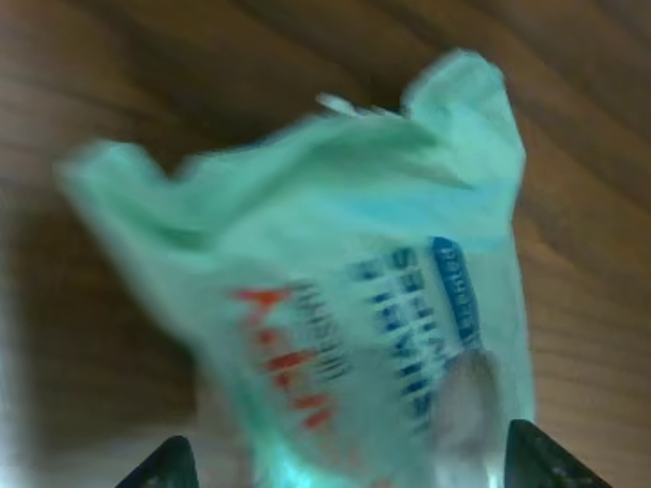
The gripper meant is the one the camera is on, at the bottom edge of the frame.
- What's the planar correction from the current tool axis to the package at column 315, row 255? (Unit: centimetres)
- In the wrist camera view, aligning the jaws with the package at column 315, row 255 takes a move of 0.3 centimeters left and 3.4 centimeters up.
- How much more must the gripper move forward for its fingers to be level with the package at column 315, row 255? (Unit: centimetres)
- The approach depth from the fingertips to the package at column 315, row 255 is about 1.4 centimeters.
